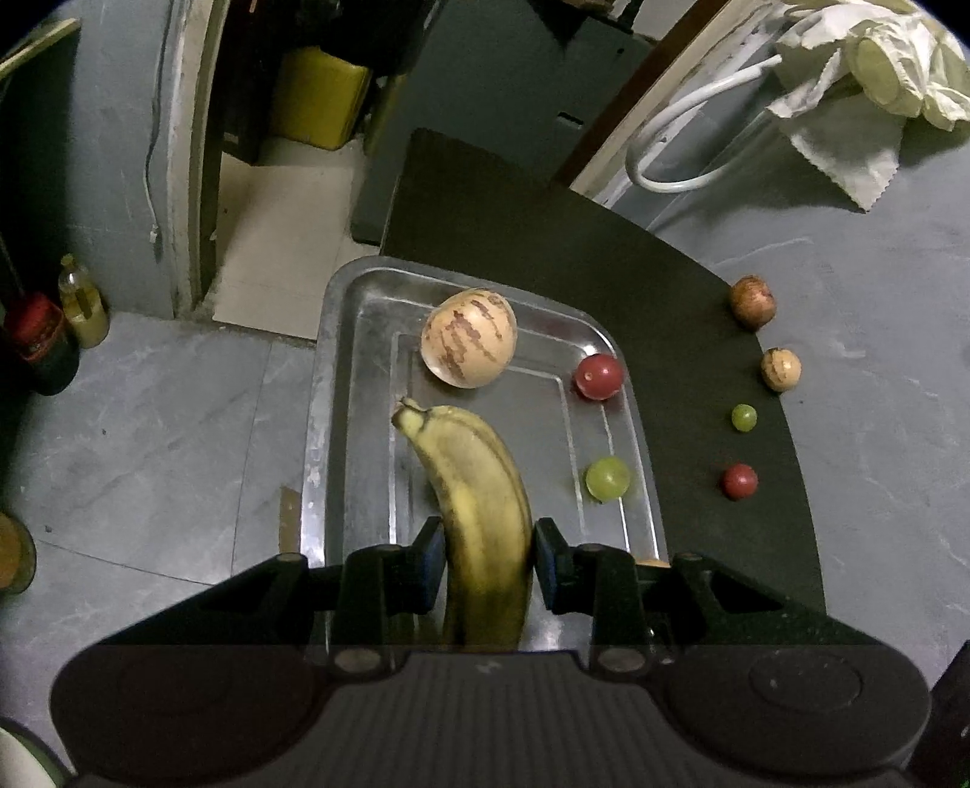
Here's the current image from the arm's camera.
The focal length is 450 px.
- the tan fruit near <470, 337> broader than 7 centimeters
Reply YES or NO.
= NO
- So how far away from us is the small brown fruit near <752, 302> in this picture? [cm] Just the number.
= 47.1
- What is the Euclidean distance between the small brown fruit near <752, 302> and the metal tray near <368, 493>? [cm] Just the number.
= 49.7
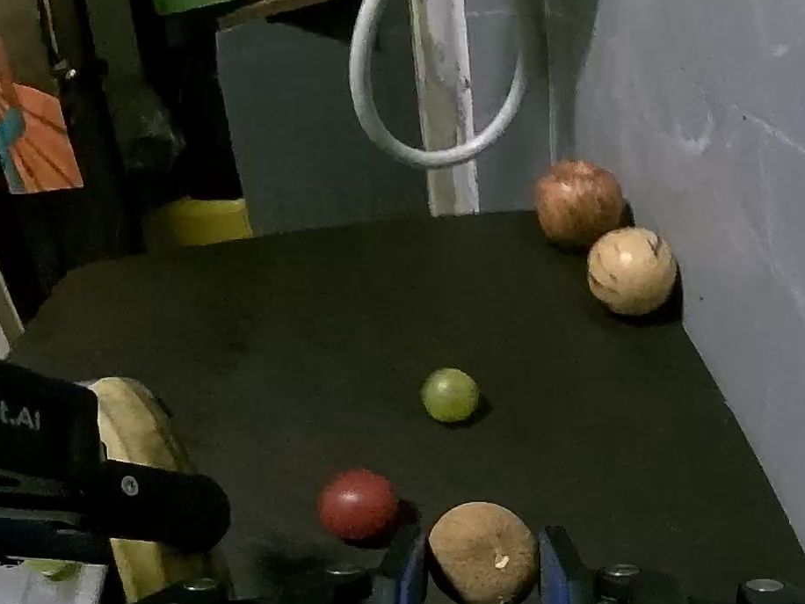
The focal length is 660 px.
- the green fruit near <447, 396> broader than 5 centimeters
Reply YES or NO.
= NO
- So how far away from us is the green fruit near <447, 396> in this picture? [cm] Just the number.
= 31.8
